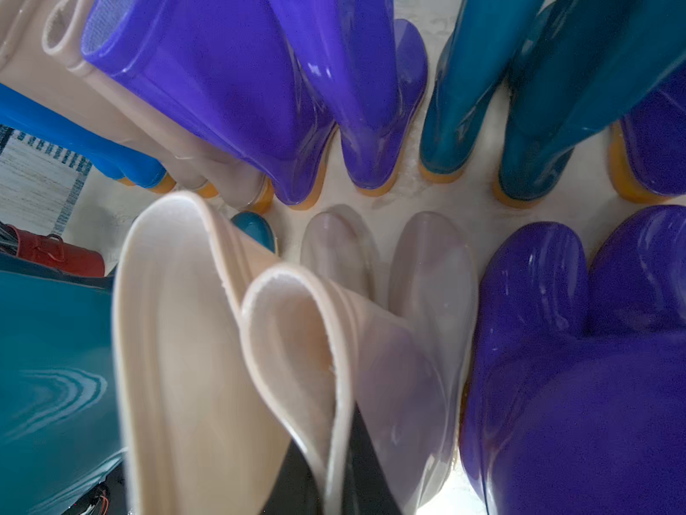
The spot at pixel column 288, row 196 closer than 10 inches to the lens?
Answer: no
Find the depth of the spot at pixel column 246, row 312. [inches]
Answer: 3.4 inches
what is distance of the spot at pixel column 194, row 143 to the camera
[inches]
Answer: 10.6 inches
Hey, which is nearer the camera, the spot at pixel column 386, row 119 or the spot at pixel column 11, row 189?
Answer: the spot at pixel column 386, row 119
